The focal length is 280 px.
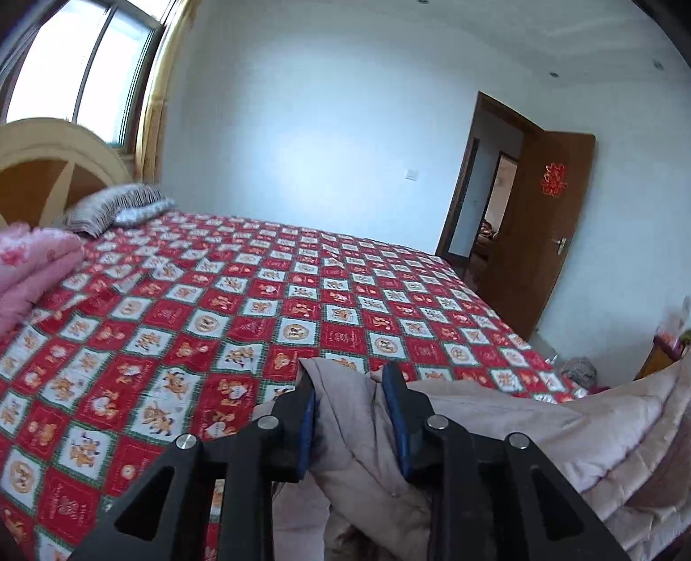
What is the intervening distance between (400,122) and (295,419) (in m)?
2.409

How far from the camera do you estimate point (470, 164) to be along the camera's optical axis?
3.655 metres

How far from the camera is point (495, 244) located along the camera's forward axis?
2.693 meters

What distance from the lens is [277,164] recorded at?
6.693 feet

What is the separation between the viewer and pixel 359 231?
233.8 cm

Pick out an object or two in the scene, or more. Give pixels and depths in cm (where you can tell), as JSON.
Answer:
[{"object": "large pale pink-beige quilted coat", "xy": [548, 433]}, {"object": "wooden headboard", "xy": [43, 169]}, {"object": "folded pink blanket", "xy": [20, 268]}, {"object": "bed", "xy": [212, 312], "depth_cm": 54.6}]

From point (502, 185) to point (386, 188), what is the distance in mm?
2871

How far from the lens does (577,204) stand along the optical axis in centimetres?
158.1

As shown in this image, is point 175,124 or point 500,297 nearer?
point 175,124

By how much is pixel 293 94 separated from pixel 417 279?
72.26 inches

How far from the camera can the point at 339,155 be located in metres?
2.072

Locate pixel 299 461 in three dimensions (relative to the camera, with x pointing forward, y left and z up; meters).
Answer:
(0.064, 0.013, -0.050)

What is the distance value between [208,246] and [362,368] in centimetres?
71.2

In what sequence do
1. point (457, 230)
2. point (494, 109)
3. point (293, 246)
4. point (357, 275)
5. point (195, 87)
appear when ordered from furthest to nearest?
1. point (457, 230)
2. point (494, 109)
3. point (195, 87)
4. point (293, 246)
5. point (357, 275)

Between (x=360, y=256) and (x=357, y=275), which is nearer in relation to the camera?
(x=357, y=275)

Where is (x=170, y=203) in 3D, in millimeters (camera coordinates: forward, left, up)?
(1257, 968, 444)

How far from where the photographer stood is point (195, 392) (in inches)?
13.62

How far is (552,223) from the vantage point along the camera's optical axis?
187.7 cm
